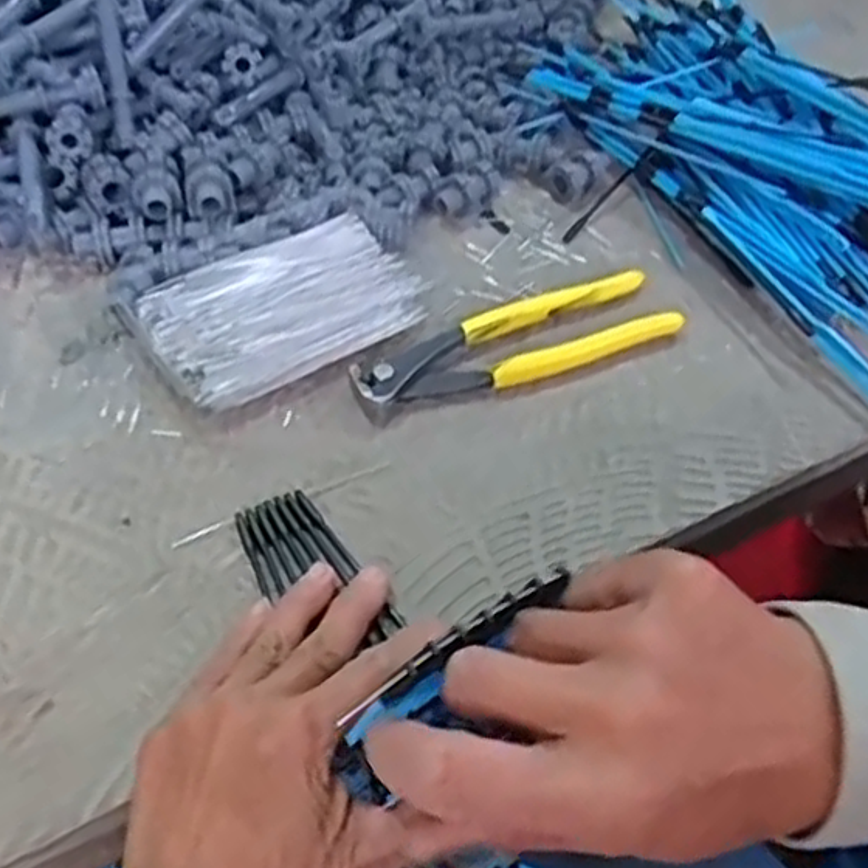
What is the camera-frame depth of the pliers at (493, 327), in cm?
49.0
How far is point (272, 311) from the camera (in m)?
0.49
